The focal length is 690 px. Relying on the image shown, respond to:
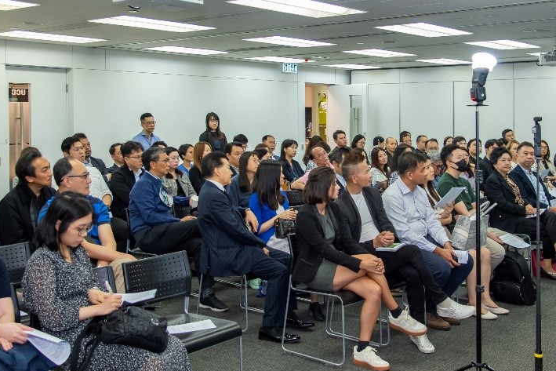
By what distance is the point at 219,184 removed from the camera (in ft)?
18.1

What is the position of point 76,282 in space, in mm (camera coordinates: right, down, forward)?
(-988, 476, 3444)

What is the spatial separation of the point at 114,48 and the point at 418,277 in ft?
26.6

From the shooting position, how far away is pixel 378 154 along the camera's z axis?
29.7 ft

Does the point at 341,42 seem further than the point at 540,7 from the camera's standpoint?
Yes

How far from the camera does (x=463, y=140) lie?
12.4m

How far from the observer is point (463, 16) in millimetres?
8167

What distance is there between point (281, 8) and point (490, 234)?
334cm

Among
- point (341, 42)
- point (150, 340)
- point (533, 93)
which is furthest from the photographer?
point (533, 93)

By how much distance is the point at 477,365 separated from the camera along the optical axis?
3.71 meters

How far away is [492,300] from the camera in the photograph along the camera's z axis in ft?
20.6

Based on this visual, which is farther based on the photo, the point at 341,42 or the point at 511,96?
the point at 511,96

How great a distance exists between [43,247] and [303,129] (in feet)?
41.4

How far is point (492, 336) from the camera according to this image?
5.39 meters

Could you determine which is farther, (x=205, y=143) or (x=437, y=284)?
(x=205, y=143)

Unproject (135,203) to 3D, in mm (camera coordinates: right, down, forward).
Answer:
(-1277, 160, 6252)

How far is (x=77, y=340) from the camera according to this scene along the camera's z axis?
335 cm

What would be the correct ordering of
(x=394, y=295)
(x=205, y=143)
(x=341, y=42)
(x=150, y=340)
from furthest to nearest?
(x=341, y=42), (x=205, y=143), (x=394, y=295), (x=150, y=340)

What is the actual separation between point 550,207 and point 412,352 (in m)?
3.32

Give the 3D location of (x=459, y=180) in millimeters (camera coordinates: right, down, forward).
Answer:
(1818, -48, 6894)

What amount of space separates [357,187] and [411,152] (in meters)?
0.61

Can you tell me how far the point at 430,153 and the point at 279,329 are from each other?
814 cm

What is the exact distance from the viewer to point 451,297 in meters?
5.89
